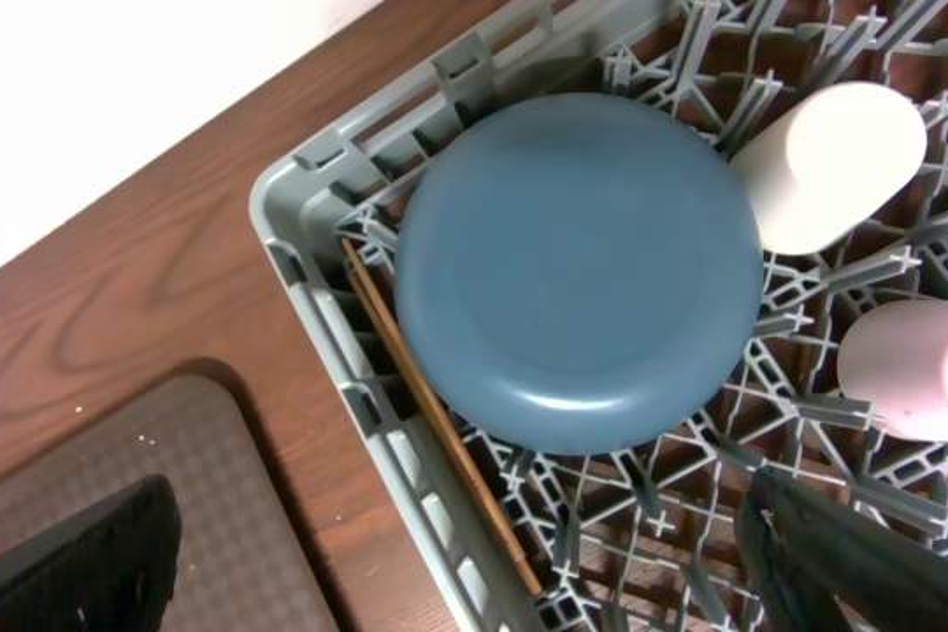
To pick up the upturned dark-blue bowl, how wide is it across? Roughly is fine. Answer in a sentence.

I'd put it at 180 mm.

Please tell me the depth of the upturned dark-blue bowl as seen from the camera. Roughly is fine. Answer in a sentence.

It's about 272 mm away.

